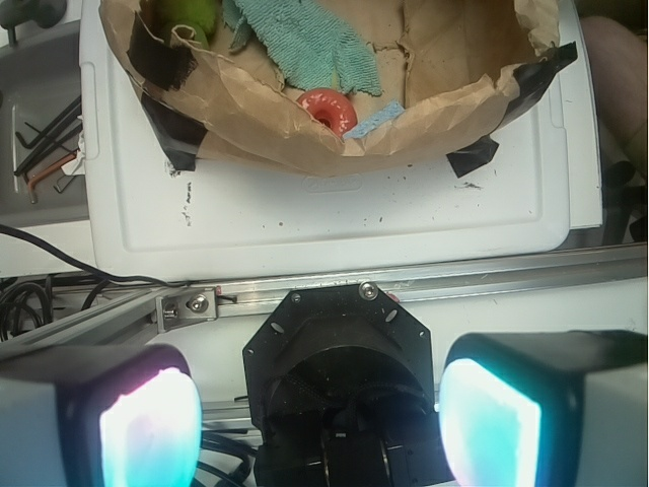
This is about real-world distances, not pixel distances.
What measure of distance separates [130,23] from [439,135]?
0.122m

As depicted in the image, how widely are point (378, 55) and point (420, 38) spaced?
0.026 metres

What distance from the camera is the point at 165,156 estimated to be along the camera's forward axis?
0.217 meters

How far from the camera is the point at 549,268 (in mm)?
218

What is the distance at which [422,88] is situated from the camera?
193 millimetres

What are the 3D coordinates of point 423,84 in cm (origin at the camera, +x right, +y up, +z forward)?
(6.8, 9.6, 19.3)

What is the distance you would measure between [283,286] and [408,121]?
0.438ft

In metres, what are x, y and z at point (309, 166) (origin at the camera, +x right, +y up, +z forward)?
(0.001, 0.032, 0.134)

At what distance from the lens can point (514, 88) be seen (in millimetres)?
116

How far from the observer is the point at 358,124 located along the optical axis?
0.193m

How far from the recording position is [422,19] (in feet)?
0.619

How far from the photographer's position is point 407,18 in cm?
18.9

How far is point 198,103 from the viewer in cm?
12.2

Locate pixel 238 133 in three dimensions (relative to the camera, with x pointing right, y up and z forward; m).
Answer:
(-0.027, 0.044, 0.128)

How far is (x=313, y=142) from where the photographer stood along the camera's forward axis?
117mm
